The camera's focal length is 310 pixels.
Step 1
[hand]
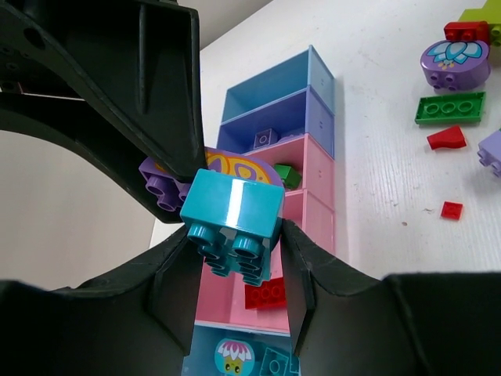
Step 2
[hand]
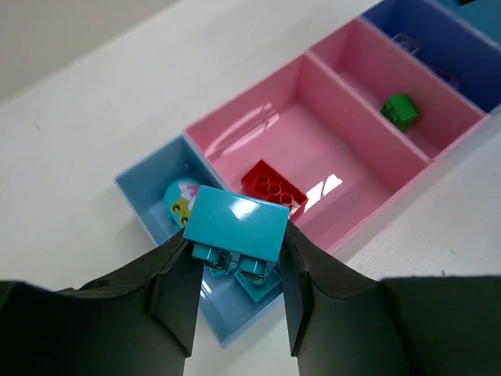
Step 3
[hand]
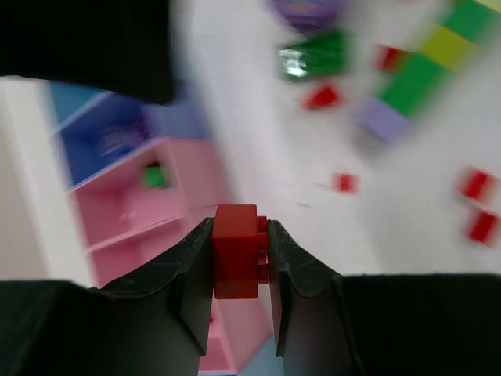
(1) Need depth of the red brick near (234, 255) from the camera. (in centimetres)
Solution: 10.9 cm
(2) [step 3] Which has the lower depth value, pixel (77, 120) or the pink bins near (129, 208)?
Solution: Pixel (77, 120)
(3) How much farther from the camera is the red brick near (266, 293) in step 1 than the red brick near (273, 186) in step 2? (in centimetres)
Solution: 7.4 cm
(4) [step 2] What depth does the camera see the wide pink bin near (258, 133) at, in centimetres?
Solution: 35.4 cm
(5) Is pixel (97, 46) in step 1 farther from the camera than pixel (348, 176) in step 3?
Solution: Nope
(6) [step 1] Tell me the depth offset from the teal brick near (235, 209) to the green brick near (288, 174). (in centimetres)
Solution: 32.1 cm
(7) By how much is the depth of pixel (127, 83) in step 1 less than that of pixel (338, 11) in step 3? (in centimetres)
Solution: 12.2 cm
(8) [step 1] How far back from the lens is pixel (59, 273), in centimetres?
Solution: 48.9 cm
